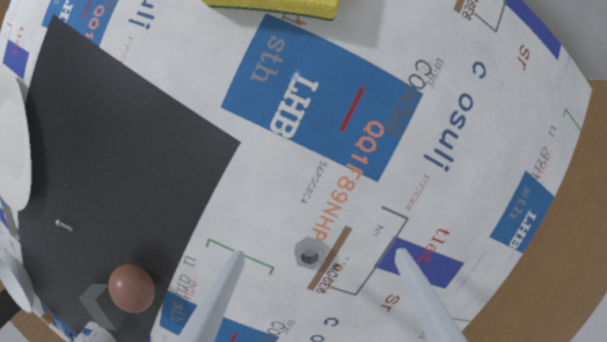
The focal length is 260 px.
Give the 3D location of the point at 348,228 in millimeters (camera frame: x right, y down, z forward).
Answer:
(41, 53, 232)

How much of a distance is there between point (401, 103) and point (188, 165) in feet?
0.64

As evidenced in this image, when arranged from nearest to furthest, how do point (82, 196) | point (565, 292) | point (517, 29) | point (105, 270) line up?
point (517, 29), point (82, 196), point (105, 270), point (565, 292)

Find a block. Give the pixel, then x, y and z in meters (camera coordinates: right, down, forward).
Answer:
(103, 306), at (-0.266, 0.181, 0.239)

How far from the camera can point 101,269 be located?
0.847ft

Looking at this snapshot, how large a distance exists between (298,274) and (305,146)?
128mm

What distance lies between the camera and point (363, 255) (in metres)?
0.24

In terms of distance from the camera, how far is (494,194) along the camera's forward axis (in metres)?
0.22

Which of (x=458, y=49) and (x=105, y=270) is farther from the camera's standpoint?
(x=105, y=270)

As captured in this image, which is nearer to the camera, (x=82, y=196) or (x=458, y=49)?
(x=458, y=49)

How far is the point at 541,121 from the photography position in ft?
0.66

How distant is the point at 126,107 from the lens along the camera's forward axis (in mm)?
204

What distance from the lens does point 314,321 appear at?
10.44 inches

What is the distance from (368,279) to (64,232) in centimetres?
40.3

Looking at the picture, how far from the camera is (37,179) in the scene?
0.23m

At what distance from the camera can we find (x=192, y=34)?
0.617 ft

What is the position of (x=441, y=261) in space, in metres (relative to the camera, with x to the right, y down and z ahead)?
(0.149, 0.100, 0.243)

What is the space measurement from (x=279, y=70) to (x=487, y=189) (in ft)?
0.77

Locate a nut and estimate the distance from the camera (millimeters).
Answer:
[313,259], 234 millimeters

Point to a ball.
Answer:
[131, 288]
